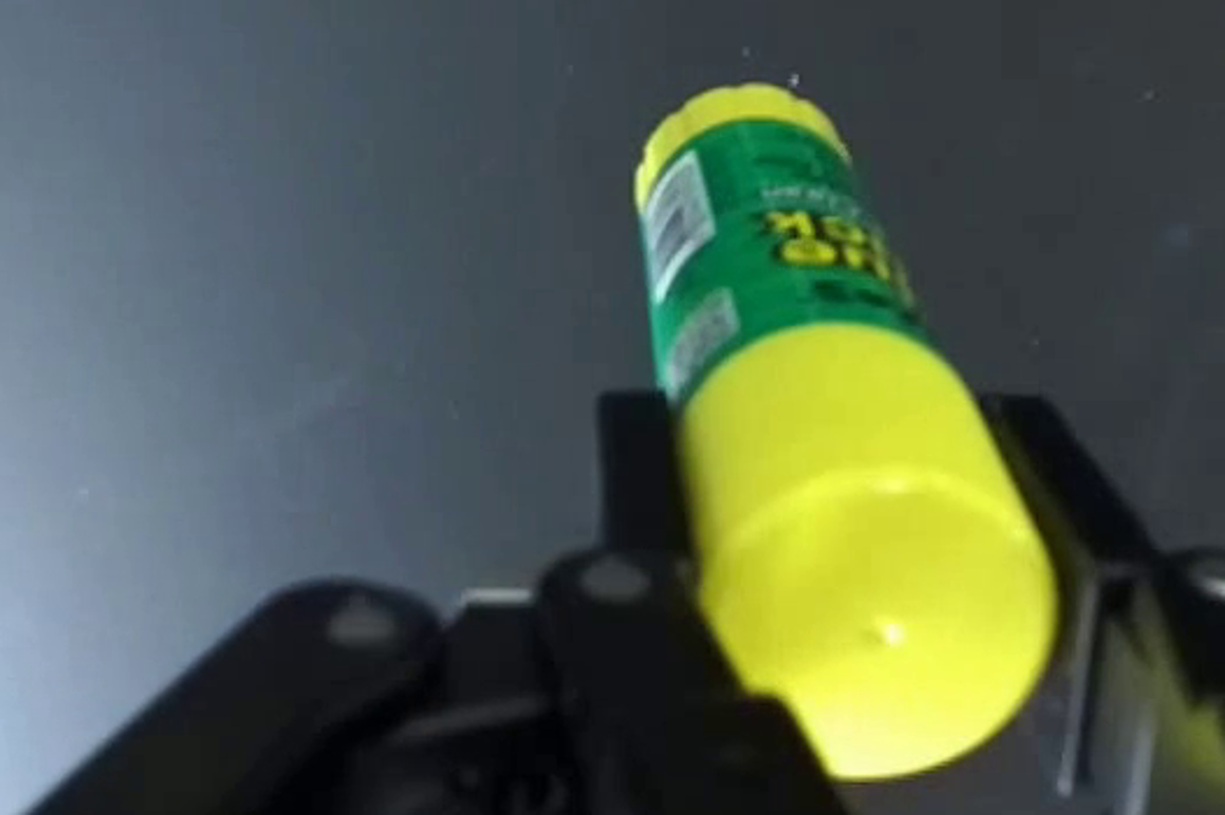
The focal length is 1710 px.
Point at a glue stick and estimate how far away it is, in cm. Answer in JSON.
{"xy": [862, 532], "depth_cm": 13.8}
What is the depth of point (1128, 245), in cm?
41.4
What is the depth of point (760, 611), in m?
0.139
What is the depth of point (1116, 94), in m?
0.397
